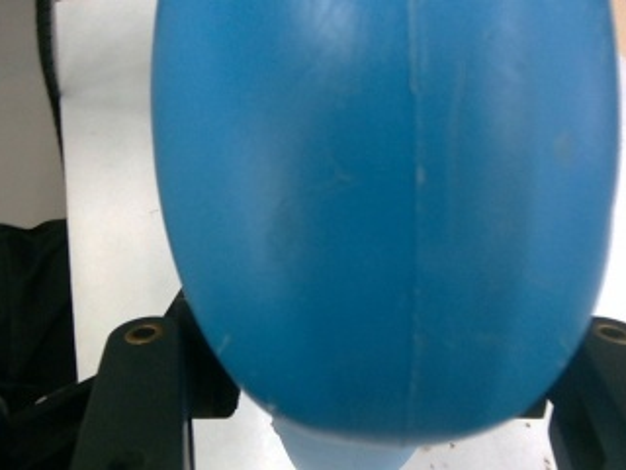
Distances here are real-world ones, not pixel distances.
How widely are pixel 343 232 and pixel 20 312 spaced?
1.411 feet

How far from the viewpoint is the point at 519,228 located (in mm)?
51

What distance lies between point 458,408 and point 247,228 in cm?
3.9

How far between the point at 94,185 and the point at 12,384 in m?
0.22

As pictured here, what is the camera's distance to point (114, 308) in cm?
27.4

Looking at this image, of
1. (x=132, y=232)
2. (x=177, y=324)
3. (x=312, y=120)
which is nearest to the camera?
(x=312, y=120)

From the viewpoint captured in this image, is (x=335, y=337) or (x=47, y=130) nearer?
(x=335, y=337)

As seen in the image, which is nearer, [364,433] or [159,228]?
[364,433]

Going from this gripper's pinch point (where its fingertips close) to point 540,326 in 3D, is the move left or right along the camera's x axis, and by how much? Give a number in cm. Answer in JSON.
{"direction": "right", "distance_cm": 2.2}

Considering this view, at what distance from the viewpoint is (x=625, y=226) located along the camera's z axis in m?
0.31

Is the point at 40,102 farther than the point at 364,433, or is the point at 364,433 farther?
the point at 40,102

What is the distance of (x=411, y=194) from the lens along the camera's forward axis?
0.05 m

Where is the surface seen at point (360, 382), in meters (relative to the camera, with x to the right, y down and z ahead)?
(0.007, 0.020, 0.058)

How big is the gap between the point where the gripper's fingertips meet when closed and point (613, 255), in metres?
0.28

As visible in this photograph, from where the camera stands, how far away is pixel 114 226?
0.992 ft

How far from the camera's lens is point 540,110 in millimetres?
48

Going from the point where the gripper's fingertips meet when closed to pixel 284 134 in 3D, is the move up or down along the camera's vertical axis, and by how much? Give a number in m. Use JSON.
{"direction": "up", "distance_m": 0.018}

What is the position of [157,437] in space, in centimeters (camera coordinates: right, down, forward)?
(-2.0, 2.6, 5.3)

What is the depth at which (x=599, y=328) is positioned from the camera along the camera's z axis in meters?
0.08

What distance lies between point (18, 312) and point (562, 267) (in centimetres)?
44.6

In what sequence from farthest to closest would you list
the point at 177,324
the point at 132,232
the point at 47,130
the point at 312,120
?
the point at 47,130, the point at 132,232, the point at 177,324, the point at 312,120

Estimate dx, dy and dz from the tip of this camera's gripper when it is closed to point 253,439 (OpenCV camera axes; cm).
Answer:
(-4.2, 10.9, 12.7)

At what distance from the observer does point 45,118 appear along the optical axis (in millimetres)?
1270

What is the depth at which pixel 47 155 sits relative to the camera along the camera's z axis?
120.4 centimetres

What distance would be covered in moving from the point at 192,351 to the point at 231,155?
44 mm

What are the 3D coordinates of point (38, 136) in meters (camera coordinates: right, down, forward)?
(-0.809, -0.291, 1.239)

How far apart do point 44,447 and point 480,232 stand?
0.07 m
